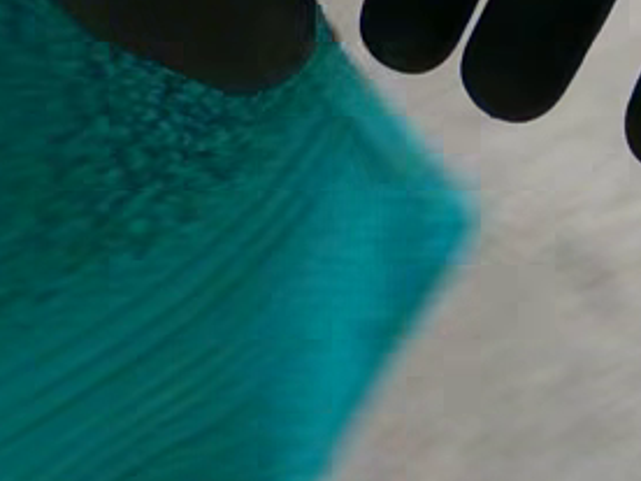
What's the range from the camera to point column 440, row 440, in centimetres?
I'd estimate 55.5cm.
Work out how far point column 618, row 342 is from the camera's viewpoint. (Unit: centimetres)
56.4cm, roughly.
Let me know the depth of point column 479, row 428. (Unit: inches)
21.9in or so.
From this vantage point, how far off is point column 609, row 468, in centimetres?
About 55.2cm from the camera.
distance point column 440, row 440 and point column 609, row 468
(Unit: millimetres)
Looks like 104mm.
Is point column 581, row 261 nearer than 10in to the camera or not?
no
